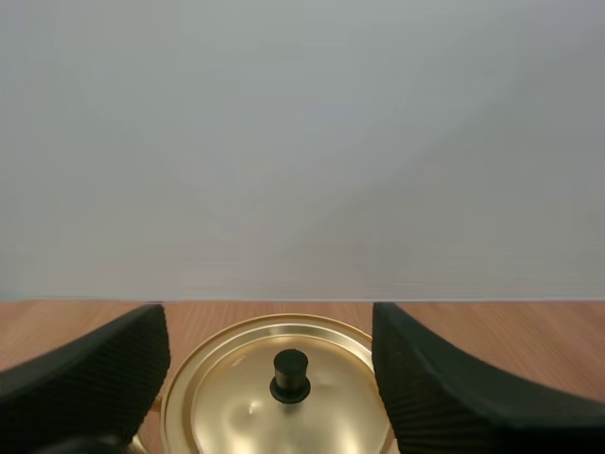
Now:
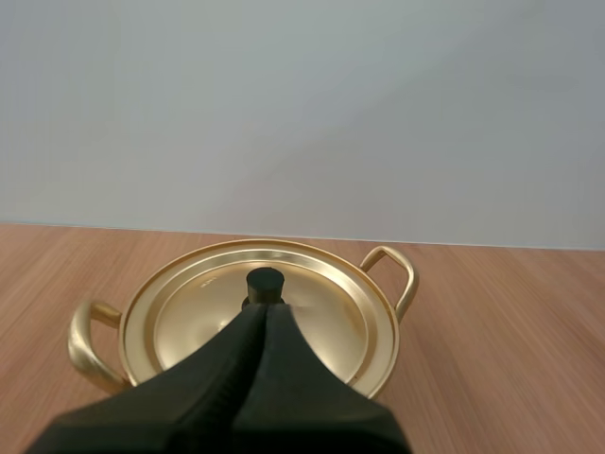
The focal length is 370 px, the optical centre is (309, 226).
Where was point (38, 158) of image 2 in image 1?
[81, 240]
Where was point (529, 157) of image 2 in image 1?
[540, 215]
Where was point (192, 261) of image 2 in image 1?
[222, 340]
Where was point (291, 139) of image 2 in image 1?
[309, 212]
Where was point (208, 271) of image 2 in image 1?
[237, 349]
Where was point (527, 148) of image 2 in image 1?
[537, 207]
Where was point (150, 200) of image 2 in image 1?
[180, 273]
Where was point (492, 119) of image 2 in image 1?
[499, 182]
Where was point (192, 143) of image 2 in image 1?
[218, 220]
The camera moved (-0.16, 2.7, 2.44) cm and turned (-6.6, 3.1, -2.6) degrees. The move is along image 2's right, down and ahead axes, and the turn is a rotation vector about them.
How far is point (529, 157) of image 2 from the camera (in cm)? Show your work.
In image 1: (540, 215)
Lens distortion: small
With the camera's turn undone = (540, 215) rotated by (6.6, -3.1, 2.6) degrees = (516, 183)
Disparity in y = 183 − 157 = 26 px
Pixels from centre = 183 − 226 = -43 px
Depth = (focal length × move down − pixels from centre × move ahead) ÷ disparity = (370 × 2.7 − (-43) × 2.44) ÷ 26 = (999 − (-104.92)) ÷ 26 = 1103.92 ÷ 26 = 42.5 cm
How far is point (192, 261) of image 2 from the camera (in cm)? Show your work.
In image 1: (222, 340)
Lens distortion: small
With the camera's turn undone = (222, 340) rotated by (6.6, -3.1, 2.6) degrees = (199, 292)
Disparity in y = 292 − 261 = 31 px
Pixels from centre = 292 − 226 = 66 px
Depth = (focal length × move down − pixels from centre × move ahead) ÷ disparity = (370 × 2.7 − 66 × 2.44) ÷ 31 = (999 − 161.04) ÷ 31 = 837.96 ÷ 31 = 27.0 cm
